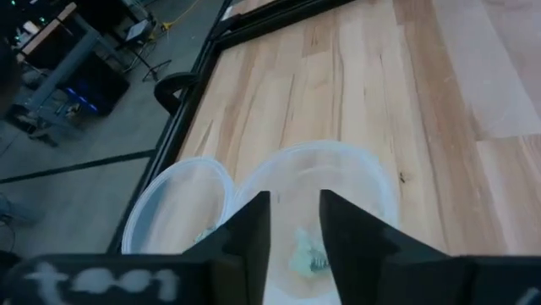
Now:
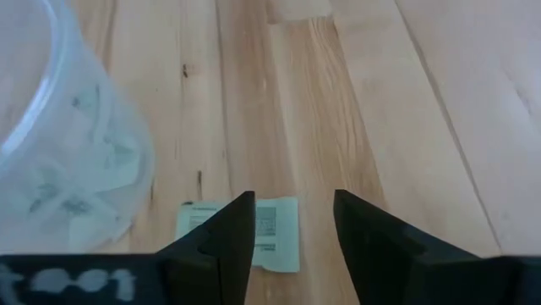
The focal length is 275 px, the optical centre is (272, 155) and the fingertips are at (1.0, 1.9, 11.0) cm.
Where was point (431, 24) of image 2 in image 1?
out of view
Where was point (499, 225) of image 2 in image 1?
out of view
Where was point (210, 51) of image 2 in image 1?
[422, 162]
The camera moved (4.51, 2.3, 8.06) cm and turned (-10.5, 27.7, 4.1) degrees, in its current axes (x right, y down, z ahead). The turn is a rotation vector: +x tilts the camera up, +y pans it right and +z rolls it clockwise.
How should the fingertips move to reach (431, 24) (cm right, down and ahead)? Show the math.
In image 1: out of view, so can't triangulate
Estimated depth ≈ 17.5 cm
Right of the camera ≈ 10.3 cm
Down from the camera ≈ -8.4 cm
From the fingertips = (right, down, depth) - fingertips = (10.3, -8.4, 17.5) - (1.0, 1.9, 11.0) = (9.3, -10.3, 6.5) cm
Would the fingertips close on that exact spot? no
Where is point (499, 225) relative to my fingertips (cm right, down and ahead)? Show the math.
In image 1: out of view, so can't triangulate
Estimated depth ≈ 12.6 cm
Right of the camera = (x - centre x) · depth / focal length = (499 - 272) · 12.6 / 275 = 10.4 cm
Down from the camera = (y - centre y) · depth / focal length = (225 - 155) · 12.6 / 275 = 3.2 cm
From the fingertips = (right, down, depth) - fingertips = (10.4, 3.2, 12.6) - (1.0, 1.9, 11.0) = (9.4, 1.3, 1.6) cm
Would the fingertips close on that exact spot? no
